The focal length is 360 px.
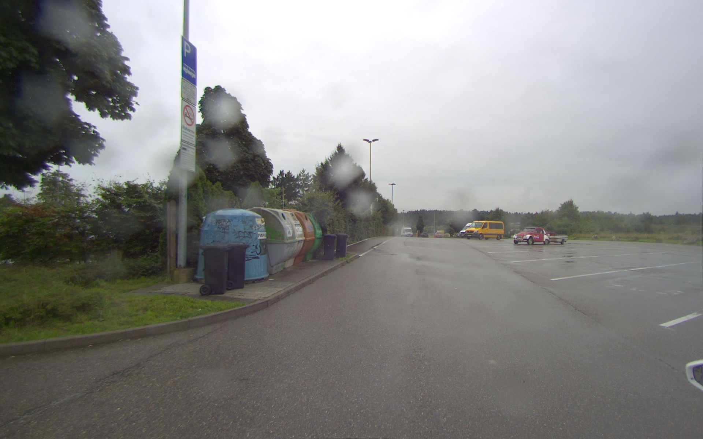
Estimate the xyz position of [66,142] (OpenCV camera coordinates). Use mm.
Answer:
(-4807, -1276, 6019)

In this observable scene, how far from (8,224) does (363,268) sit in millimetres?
9415

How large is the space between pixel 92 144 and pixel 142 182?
4.84 m

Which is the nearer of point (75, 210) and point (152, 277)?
point (152, 277)

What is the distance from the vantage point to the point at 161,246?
8627 millimetres

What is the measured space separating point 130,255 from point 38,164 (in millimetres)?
4467

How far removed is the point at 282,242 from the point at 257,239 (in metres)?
1.14

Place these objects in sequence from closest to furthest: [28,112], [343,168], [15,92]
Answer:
[28,112] → [15,92] → [343,168]

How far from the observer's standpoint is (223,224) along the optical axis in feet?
25.6

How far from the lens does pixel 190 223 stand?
873 cm

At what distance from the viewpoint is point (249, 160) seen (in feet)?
51.1

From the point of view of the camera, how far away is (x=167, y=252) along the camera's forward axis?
8552 millimetres

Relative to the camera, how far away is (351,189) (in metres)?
24.1

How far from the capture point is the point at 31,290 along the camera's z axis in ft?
17.1

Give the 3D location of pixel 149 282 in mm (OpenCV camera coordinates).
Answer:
(-4334, 1232, 7617)

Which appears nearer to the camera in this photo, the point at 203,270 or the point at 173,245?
the point at 203,270

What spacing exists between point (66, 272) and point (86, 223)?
2808mm

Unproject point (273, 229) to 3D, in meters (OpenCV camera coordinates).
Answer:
(-2.07, 0.18, 9.28)

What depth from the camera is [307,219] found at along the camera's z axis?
1214 cm

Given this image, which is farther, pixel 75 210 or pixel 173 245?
pixel 75 210

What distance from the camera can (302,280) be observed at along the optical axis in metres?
8.36

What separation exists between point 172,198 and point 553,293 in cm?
899

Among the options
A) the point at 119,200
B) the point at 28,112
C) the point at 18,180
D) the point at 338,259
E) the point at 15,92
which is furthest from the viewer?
the point at 338,259
